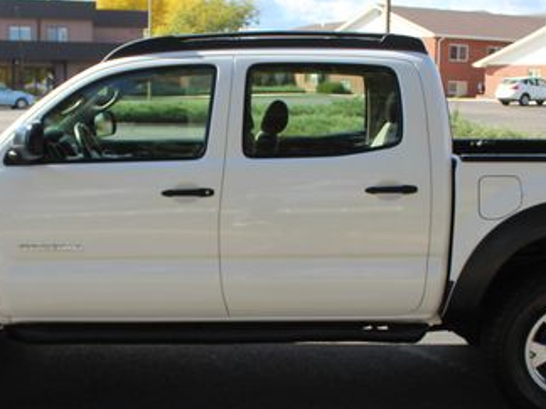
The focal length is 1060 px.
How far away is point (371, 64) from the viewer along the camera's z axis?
18.6ft

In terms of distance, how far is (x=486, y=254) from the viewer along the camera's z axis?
5406mm

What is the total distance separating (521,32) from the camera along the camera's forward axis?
78864 mm

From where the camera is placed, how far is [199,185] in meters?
5.35

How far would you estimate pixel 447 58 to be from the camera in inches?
2875

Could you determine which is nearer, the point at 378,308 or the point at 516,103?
the point at 378,308

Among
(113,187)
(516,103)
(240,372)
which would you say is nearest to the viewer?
(113,187)

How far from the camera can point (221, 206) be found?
5.35 meters

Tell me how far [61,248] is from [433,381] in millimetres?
2513

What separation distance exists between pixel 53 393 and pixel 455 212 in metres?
2.55

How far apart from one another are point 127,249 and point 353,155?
4.09 ft

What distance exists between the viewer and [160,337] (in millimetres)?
5494

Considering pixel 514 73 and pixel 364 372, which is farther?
pixel 514 73

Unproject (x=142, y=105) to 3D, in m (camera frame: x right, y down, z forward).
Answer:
(-0.71, -0.54, 5.77)

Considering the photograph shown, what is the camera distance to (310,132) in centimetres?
554

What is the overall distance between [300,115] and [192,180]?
2.24 feet

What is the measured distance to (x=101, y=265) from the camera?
5390 millimetres

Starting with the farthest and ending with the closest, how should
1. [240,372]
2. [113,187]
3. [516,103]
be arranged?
[516,103], [240,372], [113,187]

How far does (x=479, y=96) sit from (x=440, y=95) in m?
70.0

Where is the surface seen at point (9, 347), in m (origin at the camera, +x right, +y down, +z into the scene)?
(-1.74, 0.95, 6.97)

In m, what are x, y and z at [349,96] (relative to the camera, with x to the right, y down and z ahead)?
(0.42, -0.59, 5.82)

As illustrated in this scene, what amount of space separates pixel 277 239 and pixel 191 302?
0.55 metres
